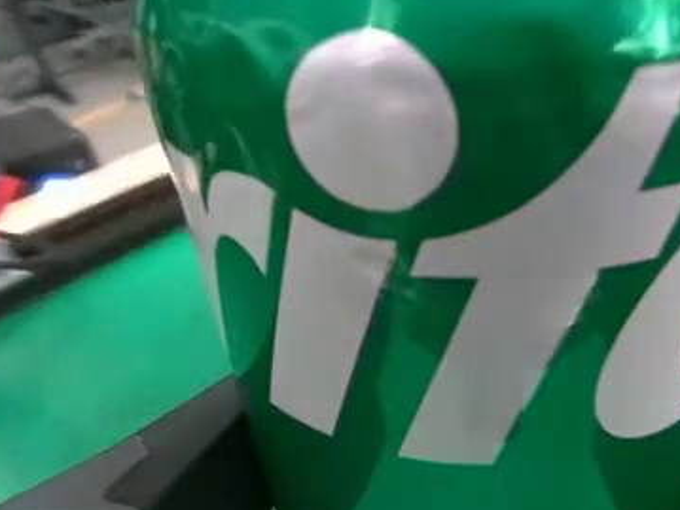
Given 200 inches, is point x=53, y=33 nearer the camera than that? Yes
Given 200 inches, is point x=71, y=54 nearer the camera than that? Yes
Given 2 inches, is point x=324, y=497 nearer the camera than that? No
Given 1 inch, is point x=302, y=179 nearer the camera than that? No
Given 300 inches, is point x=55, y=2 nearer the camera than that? Yes
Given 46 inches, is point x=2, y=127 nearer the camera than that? No
